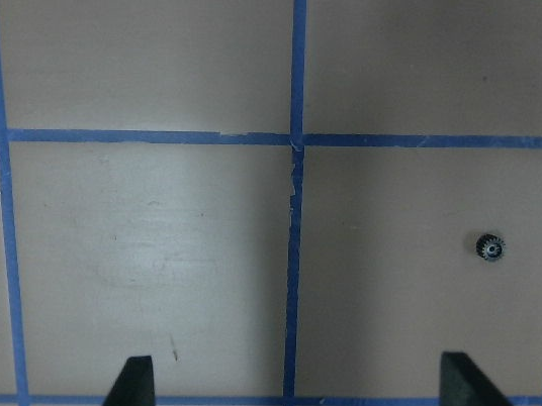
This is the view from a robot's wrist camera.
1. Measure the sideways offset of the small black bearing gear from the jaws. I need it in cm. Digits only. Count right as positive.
18.5
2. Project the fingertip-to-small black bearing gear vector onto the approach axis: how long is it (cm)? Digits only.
24.3
